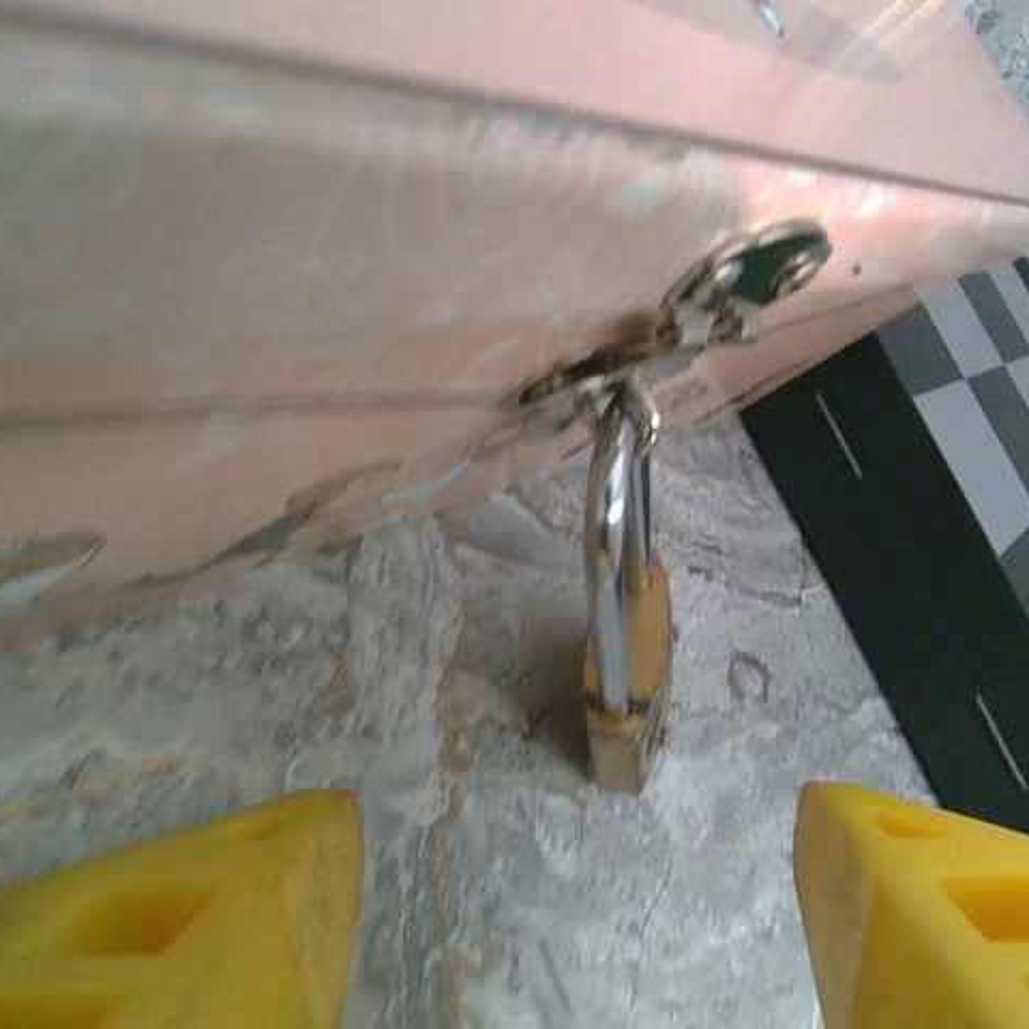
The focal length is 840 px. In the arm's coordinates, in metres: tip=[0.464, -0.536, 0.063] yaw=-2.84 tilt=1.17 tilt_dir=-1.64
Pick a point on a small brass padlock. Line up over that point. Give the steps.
Small brass padlock: pixel (624, 665)
Spot straight below the gripper: (416, 874)
Offset right in the picture ≈ 0.011 m
Offset up in the picture ≈ 0.024 m
Picture right, in the arm's axes = (cos(yaw), sin(yaw)) = (cos(-2.84), sin(-2.84)) = (-0.955, -0.297)
Picture up, in the arm's axes = (-sin(yaw), cos(yaw)) = (0.297, -0.955)
Move = offset right · picture right + offset up · picture up = 0.011 · (-0.955, -0.297) + 0.024 · (0.297, -0.955) = (-0.003, -0.026) m
New position = tip + move = (0.464, -0.536) + (-0.003, -0.026) = (0.461, -0.562) m
Length of the move = √((-0.003)² + (-0.026)²) = 0.026 m
Already lined up (within 0.02 m)? 0.026 ≥ 0.02, so no
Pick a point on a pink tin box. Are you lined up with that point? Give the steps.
Pink tin box: pixel (296, 258)
Spot straight below the gripper: (416, 874)
Offset right in the picture ≈ -0.056 m
Offset up in the picture ≈ 0.013 m
Picture right, in the arm's axes = (cos(yaw), sin(yaw)) = (cos(-2.84), sin(-2.84)) = (-0.955, -0.297)
Picture up, in the arm's axes = (-sin(yaw), cos(yaw)) = (0.297, -0.955)
Move = offset right · picture right + offset up · picture up = -0.056 · (-0.955, -0.297) + 0.013 · (0.297, -0.955) = (0.057, 0.004) m
New position = tip + move = (0.464, -0.536) + (0.057, 0.004) = (0.521, -0.532) m
Length of the move = √(0.057² + 0.004²) = 0.057 m
Lined up (within 0.02 m)? 0.057 ≥ 0.02, so no
